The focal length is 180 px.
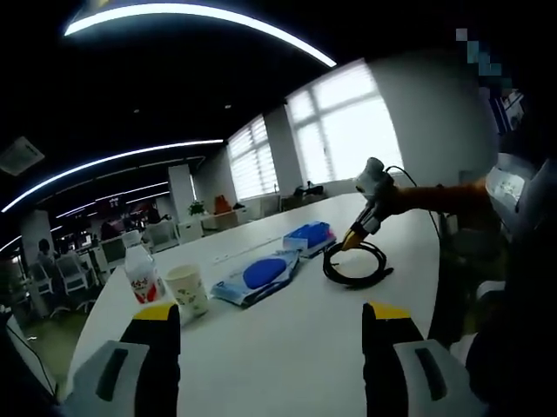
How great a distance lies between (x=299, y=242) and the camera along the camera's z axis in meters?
0.490

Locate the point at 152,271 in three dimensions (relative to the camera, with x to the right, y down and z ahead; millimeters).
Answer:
(-192, 80, 234)

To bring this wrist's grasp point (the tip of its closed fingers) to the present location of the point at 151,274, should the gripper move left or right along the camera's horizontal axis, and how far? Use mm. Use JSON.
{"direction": "left", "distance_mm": 189}

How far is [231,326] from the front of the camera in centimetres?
24.8

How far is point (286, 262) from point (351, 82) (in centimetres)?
299.1

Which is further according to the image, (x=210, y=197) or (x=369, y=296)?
(x=210, y=197)

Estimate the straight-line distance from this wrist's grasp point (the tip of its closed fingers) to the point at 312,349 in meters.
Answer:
0.123

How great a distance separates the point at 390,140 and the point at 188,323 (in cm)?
269.6

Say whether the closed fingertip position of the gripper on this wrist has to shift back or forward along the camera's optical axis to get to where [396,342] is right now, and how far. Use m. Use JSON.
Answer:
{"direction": "back", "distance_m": 0.069}

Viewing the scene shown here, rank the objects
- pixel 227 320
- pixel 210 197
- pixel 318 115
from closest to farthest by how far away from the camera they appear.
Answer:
pixel 227 320
pixel 318 115
pixel 210 197

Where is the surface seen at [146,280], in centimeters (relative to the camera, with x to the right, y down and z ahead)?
(-19.7, 9.1, 22.0)

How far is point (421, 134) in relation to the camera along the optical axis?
4.993 feet

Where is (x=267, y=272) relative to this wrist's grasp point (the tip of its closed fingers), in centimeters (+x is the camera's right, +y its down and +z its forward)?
(-1.5, 6.2, 26.4)

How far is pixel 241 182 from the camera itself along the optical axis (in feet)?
15.777

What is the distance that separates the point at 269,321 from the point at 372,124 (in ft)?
8.977

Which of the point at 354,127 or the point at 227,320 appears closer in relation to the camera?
the point at 227,320

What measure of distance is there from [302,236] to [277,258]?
0.099m

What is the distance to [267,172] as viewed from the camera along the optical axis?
3.968 m

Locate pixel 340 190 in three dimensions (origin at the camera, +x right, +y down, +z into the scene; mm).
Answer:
(1032, -474, 2760)

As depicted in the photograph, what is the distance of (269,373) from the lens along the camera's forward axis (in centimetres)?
15.0

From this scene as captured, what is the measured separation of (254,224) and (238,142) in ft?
13.362

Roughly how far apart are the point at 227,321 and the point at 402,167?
2536 mm

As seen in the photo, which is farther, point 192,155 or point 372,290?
point 192,155

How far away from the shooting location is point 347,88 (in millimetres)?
2147

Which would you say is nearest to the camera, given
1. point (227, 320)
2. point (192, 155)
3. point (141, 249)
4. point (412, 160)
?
point (141, 249)

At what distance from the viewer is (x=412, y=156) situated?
5.674ft

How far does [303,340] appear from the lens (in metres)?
0.196
